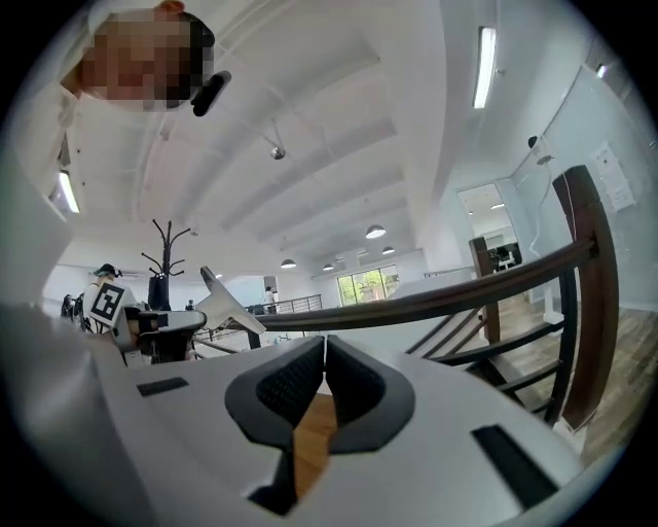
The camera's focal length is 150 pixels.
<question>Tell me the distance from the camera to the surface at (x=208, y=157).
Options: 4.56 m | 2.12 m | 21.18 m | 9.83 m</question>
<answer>2.12 m</answer>
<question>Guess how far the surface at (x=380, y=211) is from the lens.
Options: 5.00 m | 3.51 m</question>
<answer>5.00 m</answer>
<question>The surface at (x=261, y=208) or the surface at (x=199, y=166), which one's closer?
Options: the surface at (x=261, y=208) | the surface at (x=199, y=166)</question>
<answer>the surface at (x=199, y=166)</answer>
